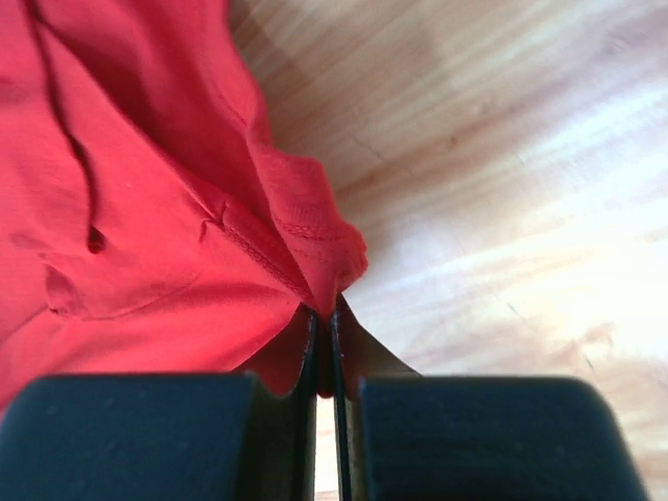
**Question:** What's the distance from my viewpoint to the surface at x=261, y=111? No need to be exact.
**Answer:** 159 mm.

**Question:** Say the depth of the surface at x=390, y=138. No need to be exact.
**Answer:** 156 mm.

**Question:** How much more distant than the surface at x=490, y=38 is the surface at x=355, y=171? No need to be exact.
**Answer:** 38 mm.

**Question:** Please determine how far apart the surface at x=390, y=138 and the surface at x=261, y=111 are. No need to be exact.
**Answer:** 52 mm.

**Question:** Tell me how far into the scene the surface at x=127, y=138 sits, measured from the camera. No need to be exact.
**Answer:** 190 mm.

**Question:** Can you tell how far the surface at x=650, y=348 is from the camera? No need to be exact.
**Answer:** 160 mm.

**Question:** Estimate the distance from the camera to the surface at x=425, y=91. No need to be exact.
**Answer:** 144 mm.

